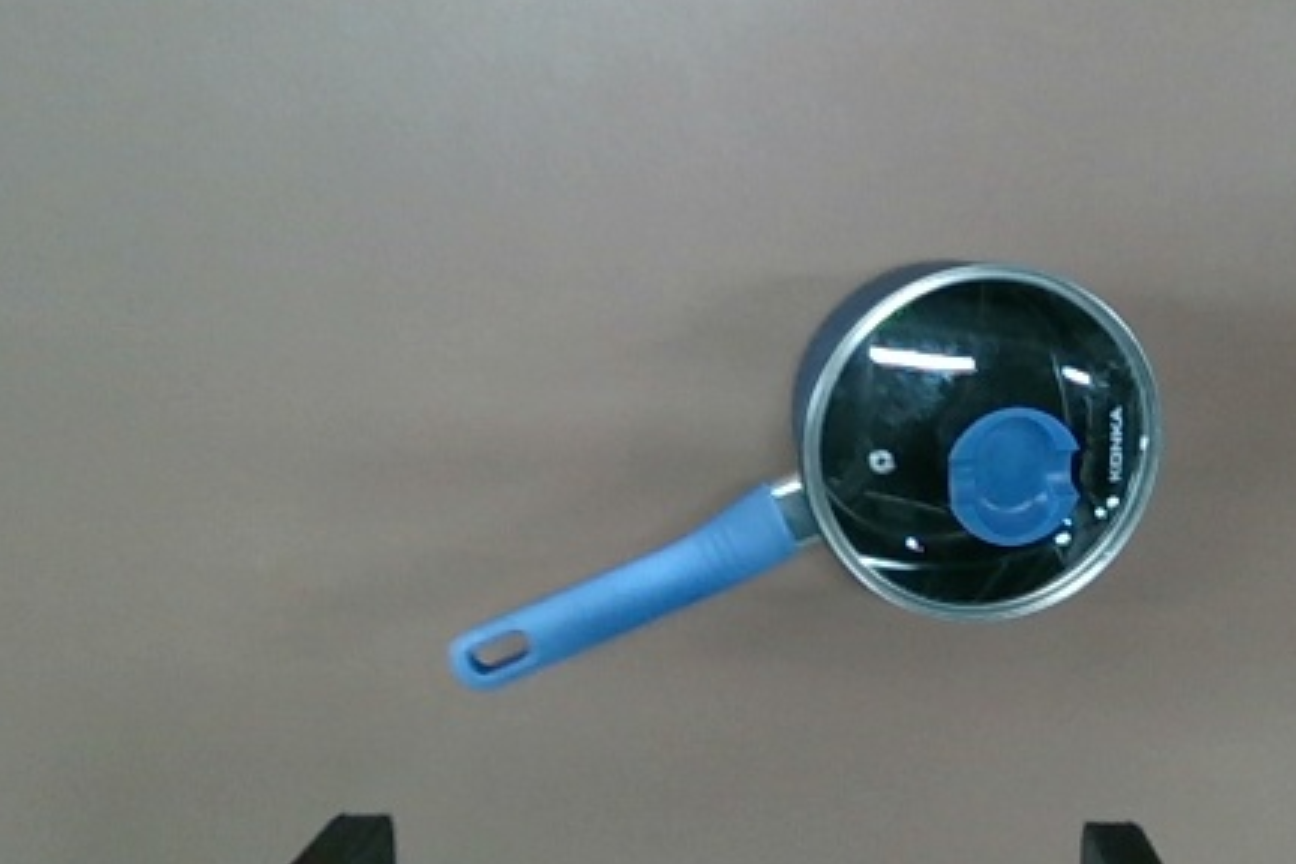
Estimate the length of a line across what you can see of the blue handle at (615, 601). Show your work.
Actual size ~ 16.1 cm
Endpoints: (459, 678), (783, 519)
Size in pixels = sqrt((783 - 459)**2 + (678 - 519)**2) = 361 px
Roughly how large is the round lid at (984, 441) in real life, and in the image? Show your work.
Actual size ~ 17.3 cm
Endpoints: (802, 441), (1159, 441)
Size in pixels = 1159 - 802 = 357 px
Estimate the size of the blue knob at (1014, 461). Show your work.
Actual size ~ 5.9 cm
Endpoints: (1014, 409), (1014, 544)
Size in pixels = 544 - 409 = 135 px
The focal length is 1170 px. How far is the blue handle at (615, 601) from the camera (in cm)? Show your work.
Distance from the camera = focal length * actual size / size in pixels = 1170 * 16.1 / 361 = 52.2 cm
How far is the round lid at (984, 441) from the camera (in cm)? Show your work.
Distance from the camera = focal length * actual size / size in pixels = 1170 * 17.3 / 357 = 56.7 cm
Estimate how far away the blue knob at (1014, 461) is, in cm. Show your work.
Distance from the camera = focal length * actual size / size in pixels = 1170 * 5.9 / 135 = 51.1 cm
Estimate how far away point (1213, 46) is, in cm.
60.6
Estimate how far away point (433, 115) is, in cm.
55.9
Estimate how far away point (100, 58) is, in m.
0.53
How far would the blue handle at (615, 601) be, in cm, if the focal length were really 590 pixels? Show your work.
Distance from the camera = focal length * actual size / size in pixels = 590 * 16.1 / 361 = 26.3 cm
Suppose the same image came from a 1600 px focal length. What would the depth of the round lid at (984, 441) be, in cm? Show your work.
Distance from the camera = focal length * actual size / size in pixels = 1600 * 17.3 / 357 = 77.5 cm
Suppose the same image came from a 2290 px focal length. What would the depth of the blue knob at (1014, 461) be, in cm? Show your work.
Distance from the camera = focal length * actual size / size in pixels = 2290 * 5.9 / 135 = 100.1 cm
